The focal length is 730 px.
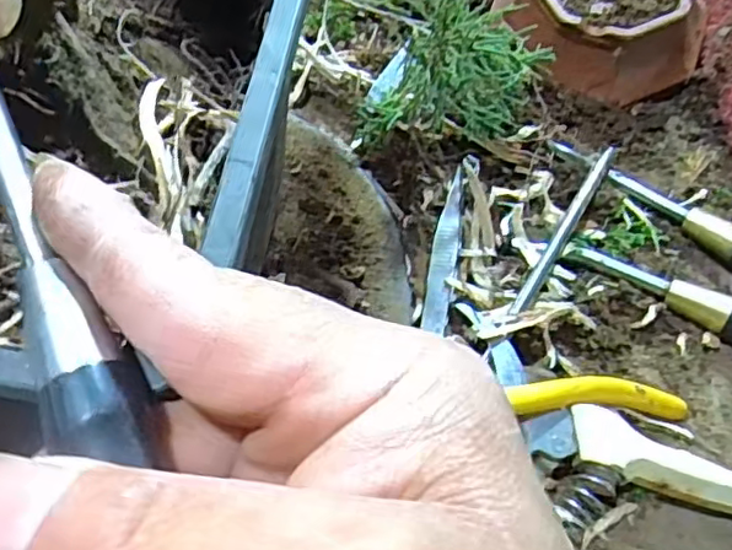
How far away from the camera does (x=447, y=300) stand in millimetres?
281

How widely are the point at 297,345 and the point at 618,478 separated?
0.168 m

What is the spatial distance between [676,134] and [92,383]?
1.034 ft

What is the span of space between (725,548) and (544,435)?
0.072m

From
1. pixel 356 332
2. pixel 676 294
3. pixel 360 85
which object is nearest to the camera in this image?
pixel 356 332

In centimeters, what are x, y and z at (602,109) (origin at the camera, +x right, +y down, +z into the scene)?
(11.4, -8.0, 35.3)

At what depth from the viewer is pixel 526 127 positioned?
33.6 cm

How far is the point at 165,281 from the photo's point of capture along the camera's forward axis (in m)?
0.121

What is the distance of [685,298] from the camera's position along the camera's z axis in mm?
289

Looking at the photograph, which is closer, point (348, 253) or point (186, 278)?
point (186, 278)

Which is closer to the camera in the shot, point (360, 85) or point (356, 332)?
point (356, 332)

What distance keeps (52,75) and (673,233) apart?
252 mm

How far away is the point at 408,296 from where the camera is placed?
282 mm

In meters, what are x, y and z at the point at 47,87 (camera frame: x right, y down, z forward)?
(-0.076, -0.045, 0.175)

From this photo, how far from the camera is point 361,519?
86mm

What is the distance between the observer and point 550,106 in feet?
1.142

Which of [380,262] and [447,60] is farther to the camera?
[447,60]

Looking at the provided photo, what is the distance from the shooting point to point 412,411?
0.110 metres

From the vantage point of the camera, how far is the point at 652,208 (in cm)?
31.9

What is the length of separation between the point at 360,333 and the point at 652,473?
0.545 feet

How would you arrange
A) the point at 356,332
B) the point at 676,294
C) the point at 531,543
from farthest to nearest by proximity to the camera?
1. the point at 676,294
2. the point at 356,332
3. the point at 531,543

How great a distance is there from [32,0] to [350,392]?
0.409 ft

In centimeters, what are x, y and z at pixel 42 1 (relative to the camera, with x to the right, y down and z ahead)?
(-7.6, -6.4, 17.2)
